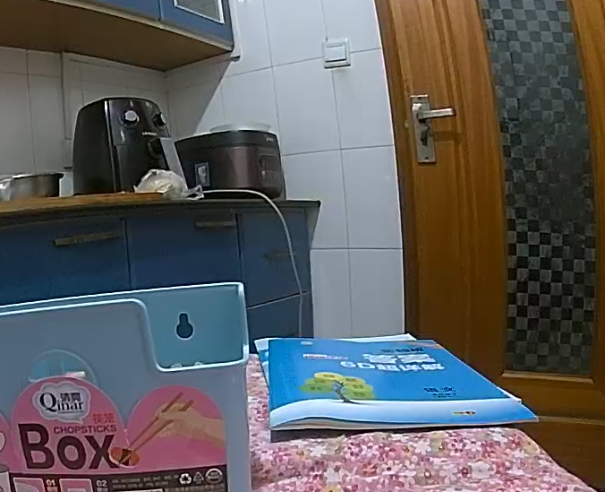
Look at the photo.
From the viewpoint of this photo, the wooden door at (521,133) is 1.36 metres away.
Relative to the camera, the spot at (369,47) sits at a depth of 1.59 metres.
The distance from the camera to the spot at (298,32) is 1.69 metres.
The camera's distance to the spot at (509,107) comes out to 1.37 metres.
